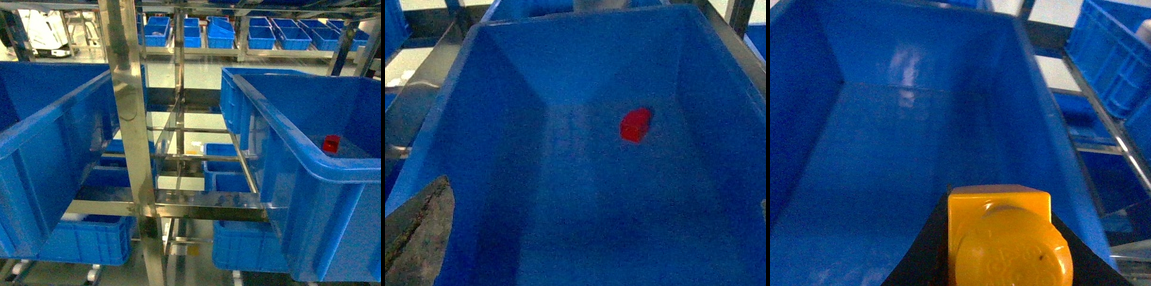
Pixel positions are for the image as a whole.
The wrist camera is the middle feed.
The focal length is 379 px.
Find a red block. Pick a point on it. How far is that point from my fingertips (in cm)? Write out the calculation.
Where the fingertips would meet: pixel (609, 190), depth ≈ 10.1 cm
Red block: pixel (635, 124), depth ≈ 58.6 cm
Ahead = object depth - fingertip depth = 58.6 - 10.1 = 48.5 cm
Right of the fingertips ≈ 8.2 cm
Down from the fingertips ≈ 0.7 cm
Total distance = sqrt(ahead^2 + right^2 + down^2) = sqrt(48.5^2 + 8.2^2 + 0.7^2) = 49.2 cm
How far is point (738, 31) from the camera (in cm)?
101.3
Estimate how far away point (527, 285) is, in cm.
42.5
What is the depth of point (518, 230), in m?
0.485
